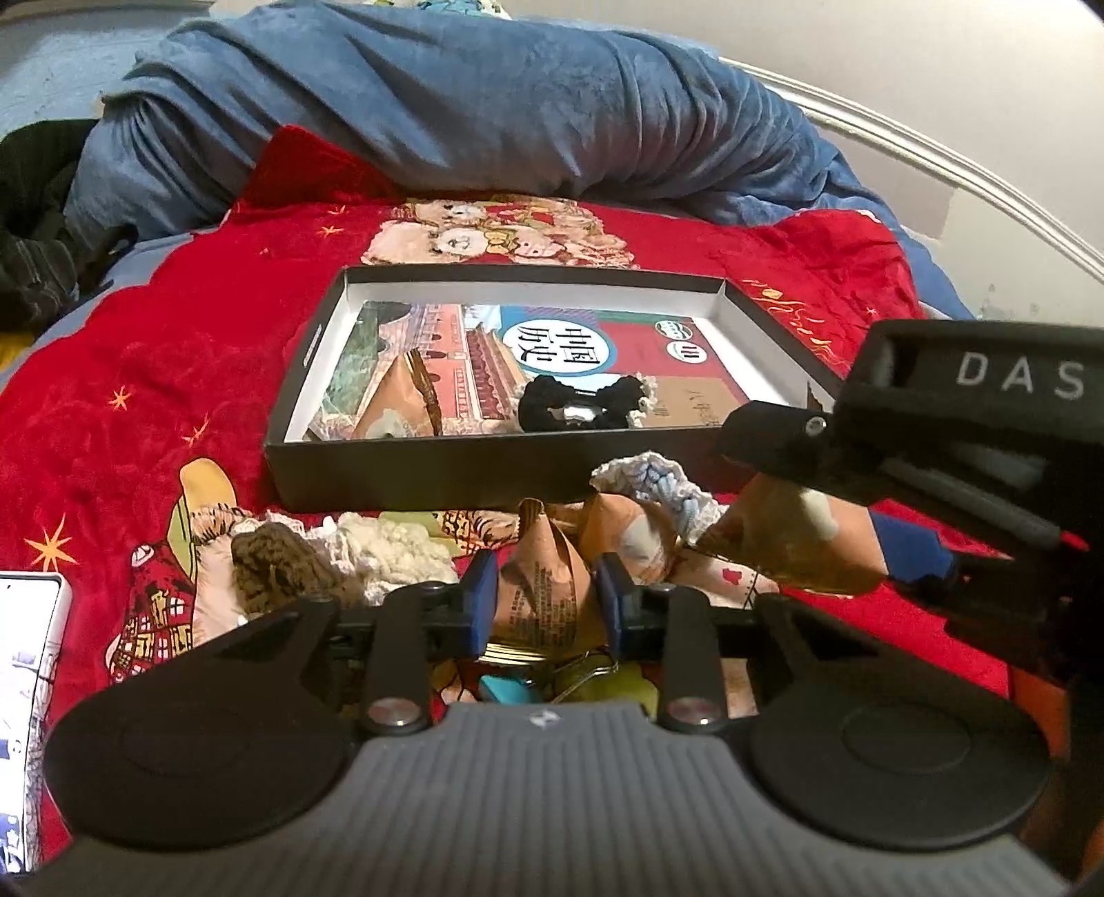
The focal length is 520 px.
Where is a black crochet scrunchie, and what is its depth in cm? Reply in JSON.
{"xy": [546, 397], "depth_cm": 25.3}
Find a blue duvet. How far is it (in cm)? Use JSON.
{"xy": [442, 101], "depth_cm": 54.7}
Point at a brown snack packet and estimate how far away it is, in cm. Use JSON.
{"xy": [404, 406], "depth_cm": 21.3}
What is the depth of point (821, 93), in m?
0.909
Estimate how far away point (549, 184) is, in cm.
68.7
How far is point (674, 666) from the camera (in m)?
0.071
